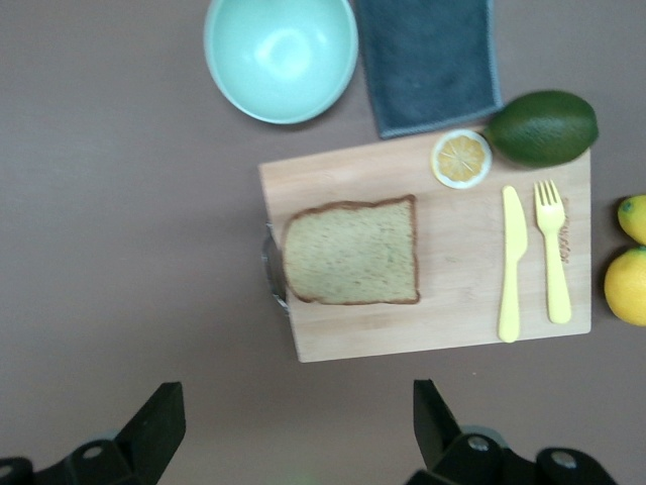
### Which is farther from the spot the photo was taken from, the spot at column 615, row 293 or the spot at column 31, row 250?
spot at column 31, row 250

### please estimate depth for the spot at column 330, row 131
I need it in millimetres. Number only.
410

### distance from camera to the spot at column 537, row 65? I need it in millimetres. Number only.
373

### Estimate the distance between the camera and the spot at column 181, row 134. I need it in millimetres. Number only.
423

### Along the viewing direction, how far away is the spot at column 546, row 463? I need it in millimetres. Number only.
95

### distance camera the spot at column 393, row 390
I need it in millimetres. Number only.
473

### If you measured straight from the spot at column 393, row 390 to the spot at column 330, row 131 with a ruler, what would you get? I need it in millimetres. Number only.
311

